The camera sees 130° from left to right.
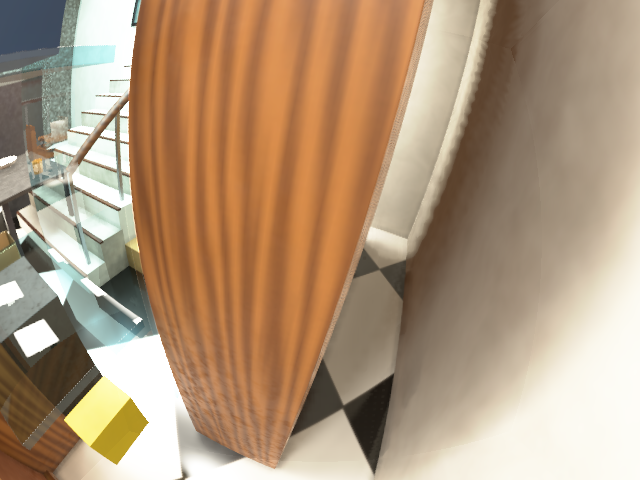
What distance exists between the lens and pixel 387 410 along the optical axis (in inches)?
57.90

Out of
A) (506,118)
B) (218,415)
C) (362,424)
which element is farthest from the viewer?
(362,424)

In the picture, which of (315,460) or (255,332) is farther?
(315,460)

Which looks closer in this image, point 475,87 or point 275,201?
point 275,201

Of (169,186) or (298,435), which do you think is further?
(298,435)

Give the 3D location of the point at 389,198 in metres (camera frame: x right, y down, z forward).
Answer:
(0.840, -0.502, 3.320)

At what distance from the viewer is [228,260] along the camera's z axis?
465mm

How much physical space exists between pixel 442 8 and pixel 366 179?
10.692 feet

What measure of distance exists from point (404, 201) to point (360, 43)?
3179mm

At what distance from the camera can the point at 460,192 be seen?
165.3cm

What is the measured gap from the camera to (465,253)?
4.127ft

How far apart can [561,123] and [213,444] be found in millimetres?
1964

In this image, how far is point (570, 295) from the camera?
0.44 meters

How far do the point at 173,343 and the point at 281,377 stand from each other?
344mm

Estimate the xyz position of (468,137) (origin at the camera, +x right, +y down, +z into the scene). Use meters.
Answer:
(1.075, -0.742, 1.757)

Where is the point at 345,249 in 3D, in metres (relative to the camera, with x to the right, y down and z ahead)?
(0.035, 0.013, 0.387)

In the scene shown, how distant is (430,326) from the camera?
55.21 inches

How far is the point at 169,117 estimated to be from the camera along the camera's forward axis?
0.37m

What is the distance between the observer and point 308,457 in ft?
3.78

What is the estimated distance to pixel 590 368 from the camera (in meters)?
0.31

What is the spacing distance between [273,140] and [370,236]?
10.031 ft

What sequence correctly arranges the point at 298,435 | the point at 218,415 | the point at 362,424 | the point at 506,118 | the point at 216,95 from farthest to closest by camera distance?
the point at 362,424 > the point at 298,435 > the point at 506,118 > the point at 218,415 > the point at 216,95

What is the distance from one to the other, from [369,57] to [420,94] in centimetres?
295.8
